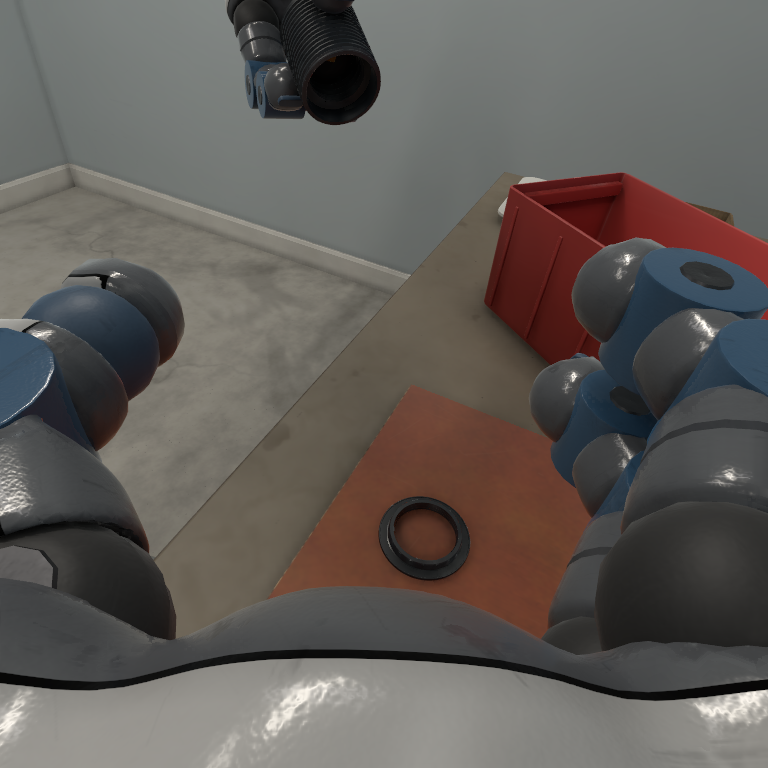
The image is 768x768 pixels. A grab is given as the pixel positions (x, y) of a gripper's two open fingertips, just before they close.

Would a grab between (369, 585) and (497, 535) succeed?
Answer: No

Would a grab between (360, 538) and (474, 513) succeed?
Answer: Yes

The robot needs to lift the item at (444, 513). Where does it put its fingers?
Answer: [[372, 519], [478, 554]]

